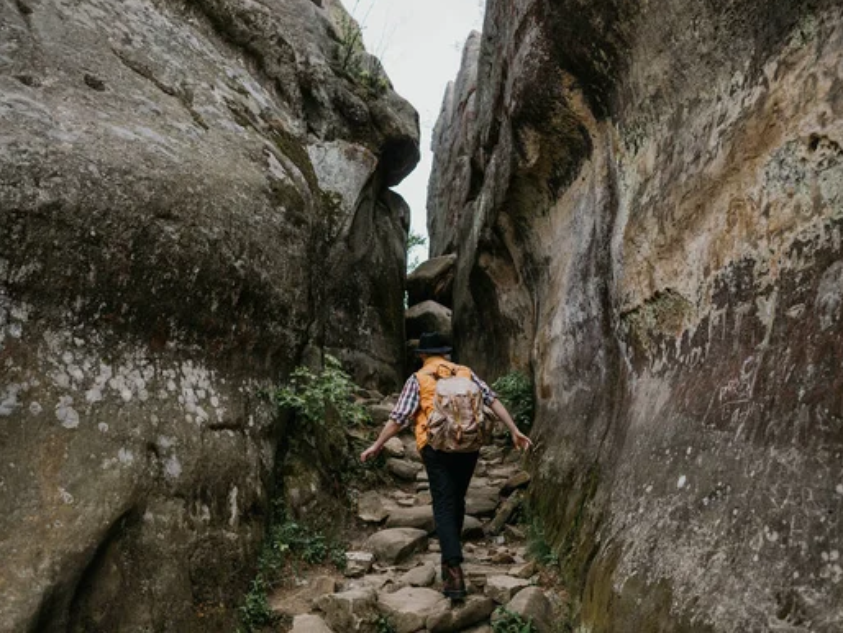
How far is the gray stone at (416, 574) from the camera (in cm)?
564.1
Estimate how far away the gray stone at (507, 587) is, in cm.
537.9
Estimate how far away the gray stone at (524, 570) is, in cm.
594.9
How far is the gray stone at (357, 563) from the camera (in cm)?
610.4
